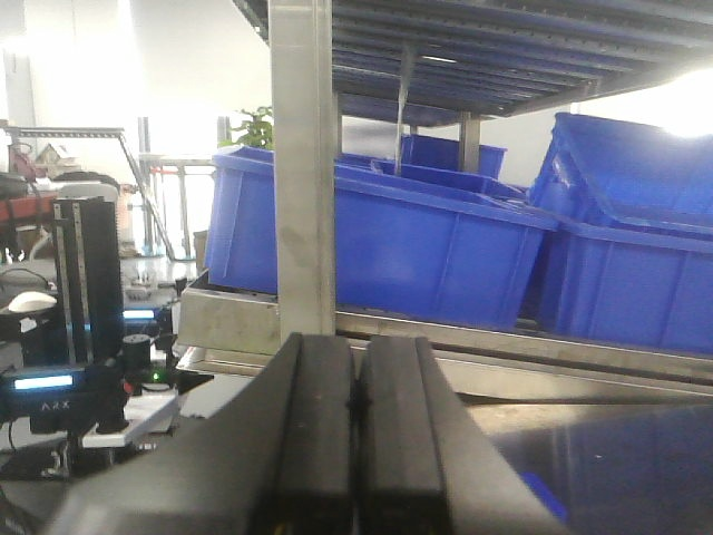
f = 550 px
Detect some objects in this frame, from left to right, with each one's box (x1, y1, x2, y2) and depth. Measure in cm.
1. blue plastic bin: [206, 150, 556, 329], 73.7 cm
2. metal shelving rack: [214, 0, 713, 399], 144.9 cm
3. blue plastic bin: [528, 113, 713, 235], 95.9 cm
4. blue plastic bin: [539, 222, 713, 353], 70.9 cm

